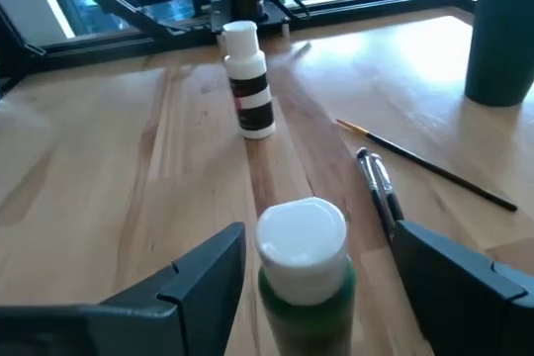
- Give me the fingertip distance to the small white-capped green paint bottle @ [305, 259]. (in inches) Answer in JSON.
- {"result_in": 1.0}
